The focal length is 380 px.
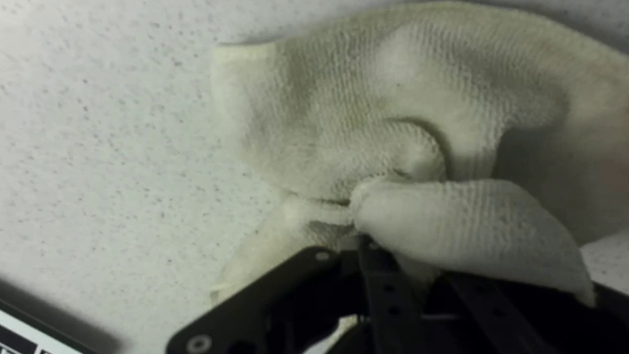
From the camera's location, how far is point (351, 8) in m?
0.130

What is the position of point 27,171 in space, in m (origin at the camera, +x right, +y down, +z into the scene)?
(-0.154, -0.003, 0.203)

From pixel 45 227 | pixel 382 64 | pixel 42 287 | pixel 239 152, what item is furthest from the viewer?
pixel 42 287

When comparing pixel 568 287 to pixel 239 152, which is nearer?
pixel 568 287

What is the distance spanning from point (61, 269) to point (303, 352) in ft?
0.712

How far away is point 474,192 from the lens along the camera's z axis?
0.118 meters

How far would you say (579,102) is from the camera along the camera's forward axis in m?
0.137

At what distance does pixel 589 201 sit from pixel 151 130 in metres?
0.190

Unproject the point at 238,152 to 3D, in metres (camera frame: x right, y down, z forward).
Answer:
(-0.034, -0.011, 0.171)

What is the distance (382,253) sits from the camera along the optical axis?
0.123 metres

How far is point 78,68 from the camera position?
16.1 cm

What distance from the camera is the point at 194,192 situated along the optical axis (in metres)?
0.191

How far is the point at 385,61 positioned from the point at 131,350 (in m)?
0.296

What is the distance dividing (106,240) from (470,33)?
219mm

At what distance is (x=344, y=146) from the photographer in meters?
0.162

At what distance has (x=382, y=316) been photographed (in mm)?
86

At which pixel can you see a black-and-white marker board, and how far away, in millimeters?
(24, 343), 279 millimeters
